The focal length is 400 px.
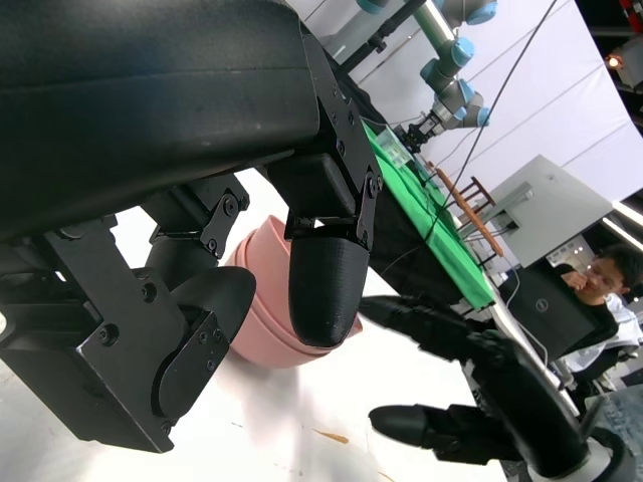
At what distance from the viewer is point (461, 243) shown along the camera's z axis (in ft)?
4.639

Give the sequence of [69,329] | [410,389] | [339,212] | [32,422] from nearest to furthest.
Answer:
[69,329]
[339,212]
[32,422]
[410,389]

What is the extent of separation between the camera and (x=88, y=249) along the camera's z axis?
0.072 metres

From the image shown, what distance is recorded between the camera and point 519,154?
2309 mm

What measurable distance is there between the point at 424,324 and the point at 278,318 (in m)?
0.097

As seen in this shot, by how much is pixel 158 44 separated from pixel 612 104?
276.4 centimetres

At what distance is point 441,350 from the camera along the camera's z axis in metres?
0.262

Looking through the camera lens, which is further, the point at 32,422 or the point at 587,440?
the point at 587,440

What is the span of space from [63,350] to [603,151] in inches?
111.79

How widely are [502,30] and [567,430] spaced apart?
7.438ft

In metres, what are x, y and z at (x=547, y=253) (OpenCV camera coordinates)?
(0.807, 0.046, 1.451)

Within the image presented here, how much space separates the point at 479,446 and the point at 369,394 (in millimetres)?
202

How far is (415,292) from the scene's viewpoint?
1182mm

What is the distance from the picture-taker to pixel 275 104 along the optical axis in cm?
8.2

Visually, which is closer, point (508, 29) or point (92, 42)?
point (92, 42)

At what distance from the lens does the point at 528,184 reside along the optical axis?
170.4 centimetres

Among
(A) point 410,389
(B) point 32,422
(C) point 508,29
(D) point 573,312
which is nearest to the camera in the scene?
(B) point 32,422

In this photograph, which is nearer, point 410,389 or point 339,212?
point 339,212

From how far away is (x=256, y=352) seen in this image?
0.286m

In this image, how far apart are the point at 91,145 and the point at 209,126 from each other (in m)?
0.019

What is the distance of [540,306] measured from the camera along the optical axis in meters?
1.512

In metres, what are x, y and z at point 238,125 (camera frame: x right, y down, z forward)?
(-0.016, -0.021, 0.073)

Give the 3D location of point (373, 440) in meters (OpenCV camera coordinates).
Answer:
(0.046, 0.198, 0.394)
